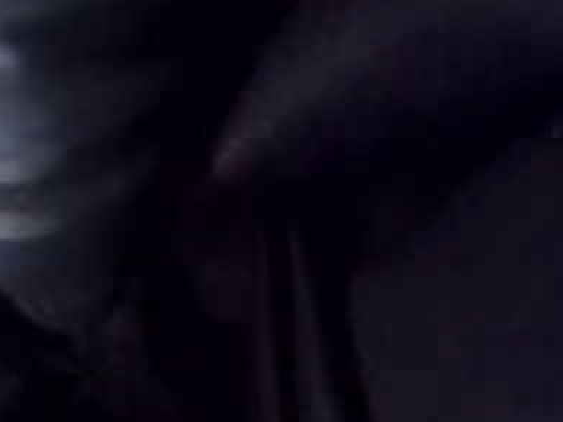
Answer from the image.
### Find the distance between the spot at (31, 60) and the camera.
1.8 in from the camera.

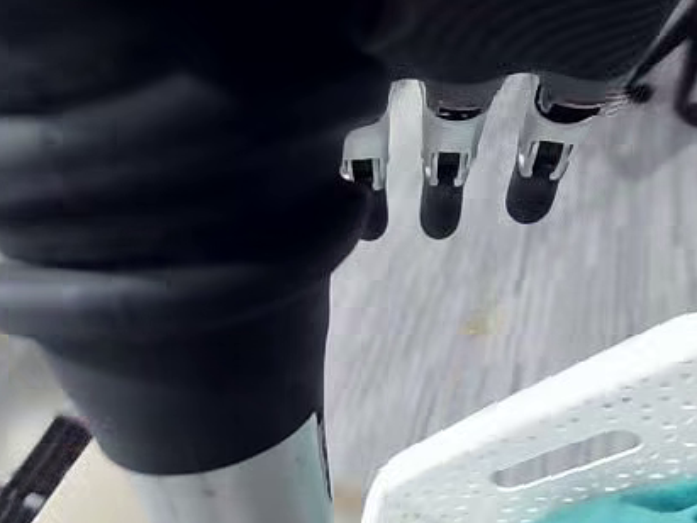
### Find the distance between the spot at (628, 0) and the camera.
2.9 in from the camera.

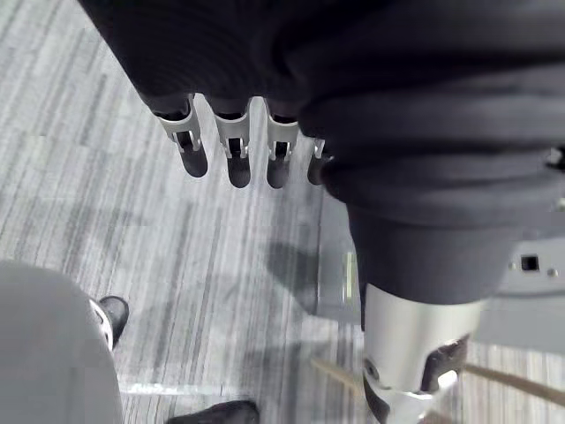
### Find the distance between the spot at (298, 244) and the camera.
27.0 in from the camera.

